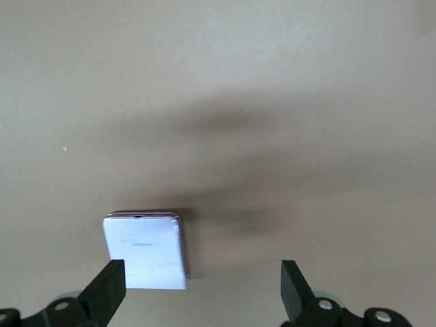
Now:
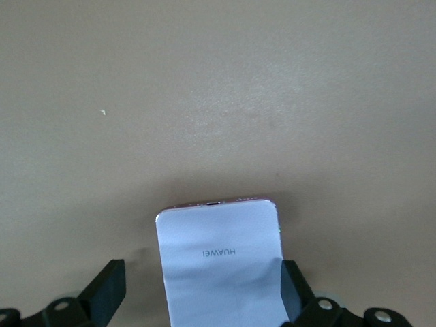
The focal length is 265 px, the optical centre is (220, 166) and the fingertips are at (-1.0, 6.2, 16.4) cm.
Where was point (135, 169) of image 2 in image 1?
[89, 187]
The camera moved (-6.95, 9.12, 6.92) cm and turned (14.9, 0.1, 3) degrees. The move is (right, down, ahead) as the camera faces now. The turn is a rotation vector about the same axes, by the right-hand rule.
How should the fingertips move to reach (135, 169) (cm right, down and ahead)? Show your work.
Match in image 1: (89, 187)
Lens distortion: small
With the camera's turn undone = (89, 187) rotated by (-14.9, -0.1, -3) degrees = (84, 267)
Shift in y = 267 - 169 = 98 px
Pixels from centre = 267 - 166 = 101 px
Depth = (focal length · move down - pixels from centre · move ahead) / shift = (265 · 9.12 - 101 · 6.92) / 98 = (2416.8 - 698.92) / 98 = 1717.88 / 98 = 17.5 cm
Right of the camera = (x - centre x) · depth / focal length = (135 - 220) · 17.5 / 265 = -5.6 cm
Down from the camera = (y - centre y) · depth / focal length = (169 - 166) · 17.5 / 265 = 0.2 cm
Offset = (right, down, depth) - fingertips = (-5.6, 0.2, 17.5) - (-1.0, 6.2, 16.4) = (-4.6, -6.0, 1.1) cm
Between the fingers? no
